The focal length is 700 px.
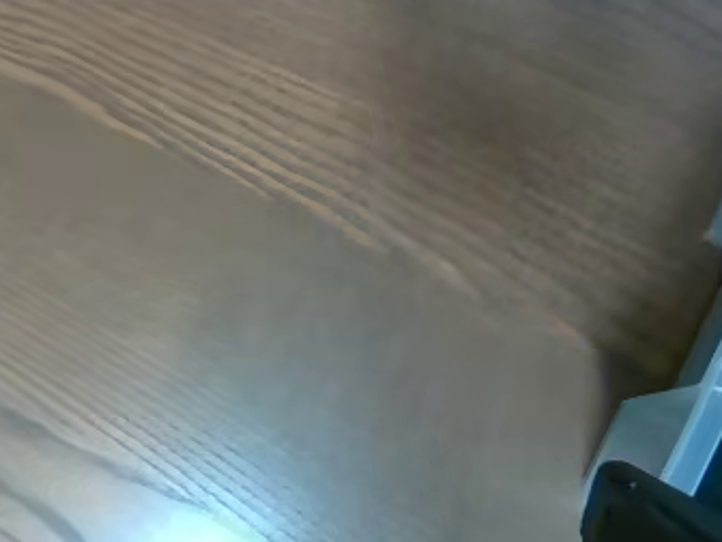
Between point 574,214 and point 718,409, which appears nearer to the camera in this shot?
point 718,409

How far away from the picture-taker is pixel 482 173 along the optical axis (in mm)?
436

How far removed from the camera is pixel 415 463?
41.1cm

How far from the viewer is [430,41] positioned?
44.8 centimetres

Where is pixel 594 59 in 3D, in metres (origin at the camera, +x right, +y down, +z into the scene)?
(0.138, -0.128, 0.448)

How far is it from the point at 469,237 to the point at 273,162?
12.7 cm

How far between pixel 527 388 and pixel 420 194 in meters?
0.127

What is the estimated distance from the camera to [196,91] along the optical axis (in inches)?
17.31

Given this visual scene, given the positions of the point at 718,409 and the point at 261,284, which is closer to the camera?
the point at 718,409

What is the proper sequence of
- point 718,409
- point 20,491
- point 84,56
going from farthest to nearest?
1. point 84,56
2. point 20,491
3. point 718,409

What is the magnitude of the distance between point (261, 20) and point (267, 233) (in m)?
0.142

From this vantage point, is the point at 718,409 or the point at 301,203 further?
the point at 301,203

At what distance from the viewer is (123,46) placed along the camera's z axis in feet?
1.454

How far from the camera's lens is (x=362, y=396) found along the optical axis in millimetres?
416

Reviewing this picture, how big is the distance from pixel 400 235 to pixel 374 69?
0.351 ft

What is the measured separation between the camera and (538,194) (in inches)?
17.14

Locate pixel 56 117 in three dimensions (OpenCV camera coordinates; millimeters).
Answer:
(-201, -102, 435)

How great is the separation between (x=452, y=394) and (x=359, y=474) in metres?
0.070

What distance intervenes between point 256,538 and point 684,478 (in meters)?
0.229

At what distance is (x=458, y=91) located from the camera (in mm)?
443

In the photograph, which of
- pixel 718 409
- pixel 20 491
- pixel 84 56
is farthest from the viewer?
pixel 84 56

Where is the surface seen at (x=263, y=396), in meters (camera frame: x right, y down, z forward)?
(-0.059, 0.075, 0.414)

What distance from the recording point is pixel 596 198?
436mm
